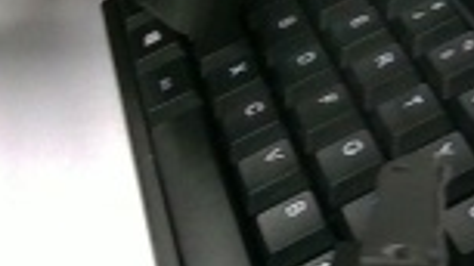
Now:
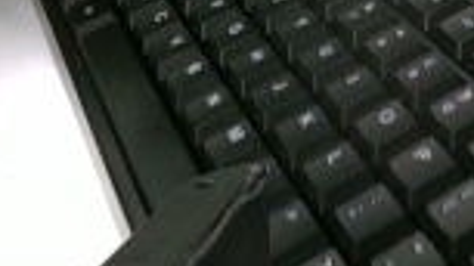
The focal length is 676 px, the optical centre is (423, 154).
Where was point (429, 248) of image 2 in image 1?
out of view
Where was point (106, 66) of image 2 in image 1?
[184, 181]
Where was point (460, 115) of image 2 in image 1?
out of view
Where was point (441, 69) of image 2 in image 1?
out of view
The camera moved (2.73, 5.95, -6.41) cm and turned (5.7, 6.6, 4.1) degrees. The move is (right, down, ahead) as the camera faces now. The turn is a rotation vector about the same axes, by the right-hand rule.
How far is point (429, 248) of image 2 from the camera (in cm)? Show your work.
Match in image 1: out of view, so can't triangulate
Depth ≈ 15.8 cm
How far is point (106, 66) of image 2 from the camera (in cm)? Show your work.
Match in image 1: (184, 181)
Lens distortion: small
With the camera's turn undone = (184, 181) rotated by (-5.7, -6.6, -4.1) degrees = (94, 273)
Parallax in y = 273 − 66 = 207 px
Pixels from centre = 273 − 154 = 119 px
Depth = (focal length × move down − pixels from centre × move ahead) / parallax = (676 × 5.95 − 119 × (-6.41)) / 207 = (4022.2 − (-762.79)) / 207 = 4784.99 / 207 = 23.1 cm
